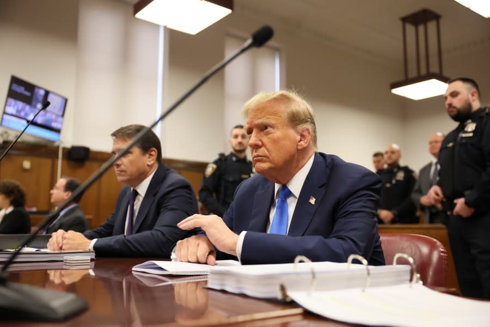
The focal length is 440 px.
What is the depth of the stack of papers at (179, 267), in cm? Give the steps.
Endpoints: (135, 265), (240, 264)
Actual size ≈ 27.8 cm
Size in the image = √((240 − 135)² + (265 − 264)²) = 105 px
Depth = focal length × actual size ÷ size in the image = 440 × 27.8 ÷ 105 = 116.5 cm
